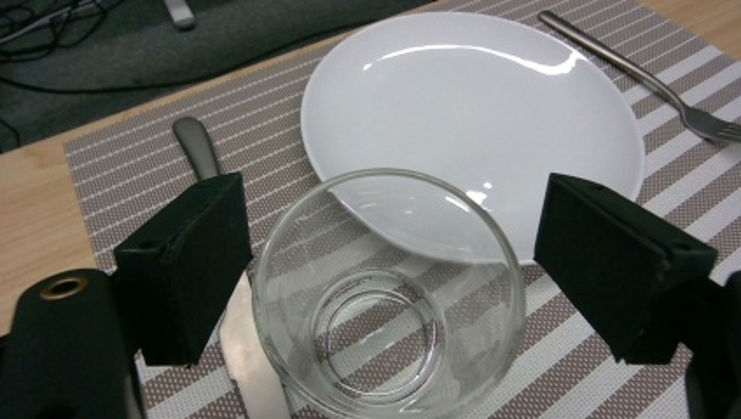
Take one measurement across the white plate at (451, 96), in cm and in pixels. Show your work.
True size ≈ 20.0 cm
Edge pixels: (323, 60), (638, 191)
Apparent size = √((638 − 323)² + (191 − 60)²) = 341 px
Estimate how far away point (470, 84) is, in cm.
25.9
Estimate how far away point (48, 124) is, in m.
1.090
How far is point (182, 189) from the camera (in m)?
0.217
